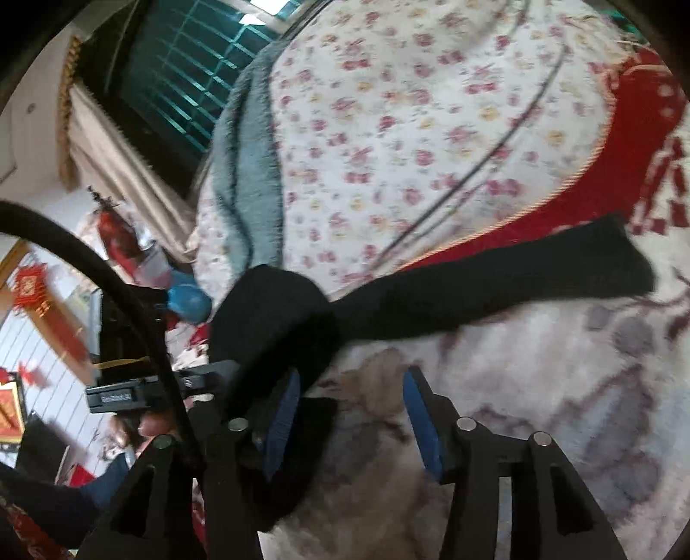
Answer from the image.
Q1. Please report the distance between the lens and the grey-blue fleece seen at (x=246, y=172). A rough figure will do.
A1. 22 inches

Q2. Could you estimate how far the pants seen at (x=496, y=280) is from the camera? A rough figure will do.
A2. 7 inches

Q3. How far away does the surface at (x=175, y=126) sit from the point where this was shot? A rough figure will do.
A3. 41 inches

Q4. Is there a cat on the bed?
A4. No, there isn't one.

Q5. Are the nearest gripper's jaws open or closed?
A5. The jaws are open, with a wide gap between them.

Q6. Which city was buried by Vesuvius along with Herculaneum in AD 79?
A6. Pompeii

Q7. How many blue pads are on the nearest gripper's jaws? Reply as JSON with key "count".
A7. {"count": 2}

